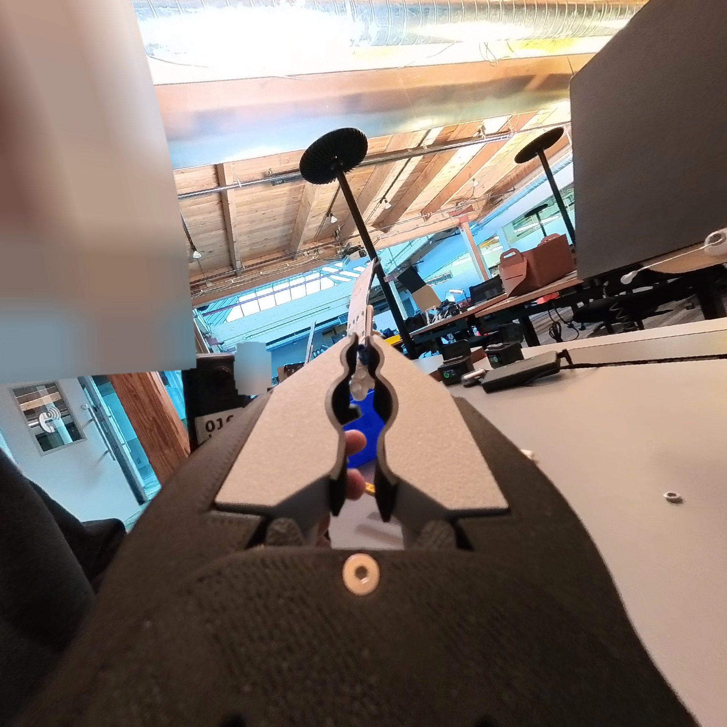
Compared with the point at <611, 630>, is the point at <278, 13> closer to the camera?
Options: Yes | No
No
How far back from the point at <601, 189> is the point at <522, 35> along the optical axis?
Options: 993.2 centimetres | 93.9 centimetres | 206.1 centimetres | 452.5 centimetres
206.1 centimetres
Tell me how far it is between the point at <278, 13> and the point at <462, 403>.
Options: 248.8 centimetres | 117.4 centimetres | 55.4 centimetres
248.8 centimetres
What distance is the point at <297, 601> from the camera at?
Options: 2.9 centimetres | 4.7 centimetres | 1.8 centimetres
4.7 centimetres
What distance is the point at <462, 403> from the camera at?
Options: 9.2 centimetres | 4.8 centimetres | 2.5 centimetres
9.2 centimetres
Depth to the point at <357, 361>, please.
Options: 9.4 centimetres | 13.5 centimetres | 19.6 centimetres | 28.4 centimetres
13.5 centimetres
